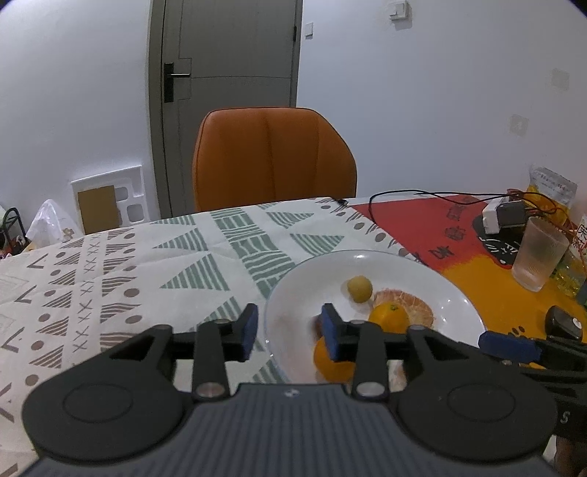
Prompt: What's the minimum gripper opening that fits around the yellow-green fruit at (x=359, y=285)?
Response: Approximately 2.5 cm

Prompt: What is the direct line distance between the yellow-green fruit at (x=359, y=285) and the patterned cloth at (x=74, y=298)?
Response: Approximately 33.6 cm

